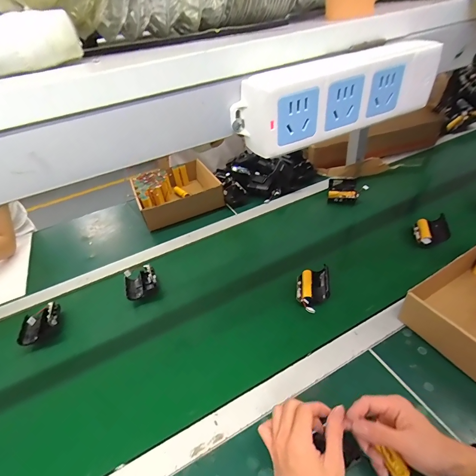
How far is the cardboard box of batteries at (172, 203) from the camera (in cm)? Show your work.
Edges: (138, 207), (218, 180)
Actual size ≈ 26.5 cm
Size in pixels = √((218 - 138)² + (207 - 180)²) = 84 px
Focal length ≈ 290 px
Depth = focal length × actual size / size in pixels = 290 × 26.5 / 84 = 91.5 cm
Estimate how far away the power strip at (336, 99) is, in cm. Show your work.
Edges: (231, 123), (437, 73)
Actual size ≈ 16.7 cm
Size in pixels = √((437 - 231)² + (123 - 73)²) = 212 px
Depth = focal length × actual size / size in pixels = 290 × 16.7 / 212 = 22.8 cm
